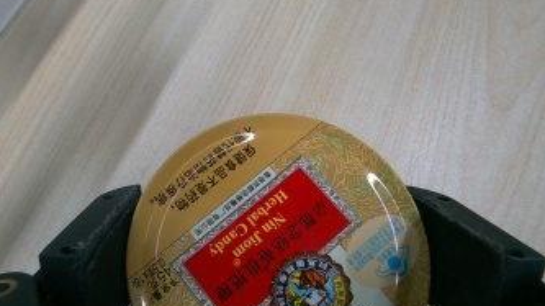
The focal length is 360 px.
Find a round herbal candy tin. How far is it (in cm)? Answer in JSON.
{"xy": [279, 254], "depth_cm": 7.3}
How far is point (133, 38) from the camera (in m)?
0.125
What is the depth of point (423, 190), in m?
0.090
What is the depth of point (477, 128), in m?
0.120
